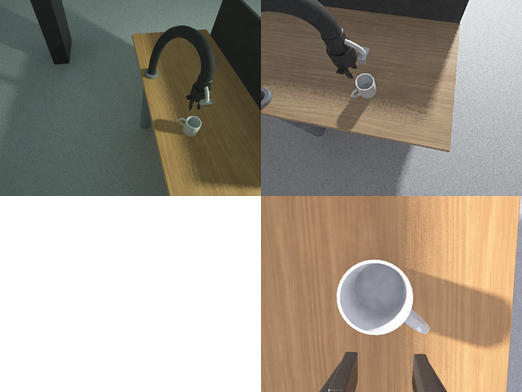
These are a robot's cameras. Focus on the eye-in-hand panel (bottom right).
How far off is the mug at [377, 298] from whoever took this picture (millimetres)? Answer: 264 millimetres
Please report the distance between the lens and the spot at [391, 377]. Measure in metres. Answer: 0.29 metres
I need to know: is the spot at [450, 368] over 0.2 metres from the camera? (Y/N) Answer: Y
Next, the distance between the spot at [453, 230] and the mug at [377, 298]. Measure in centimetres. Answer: 13 centimetres
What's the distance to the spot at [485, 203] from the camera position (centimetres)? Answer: 25 centimetres
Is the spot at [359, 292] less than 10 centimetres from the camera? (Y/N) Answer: N
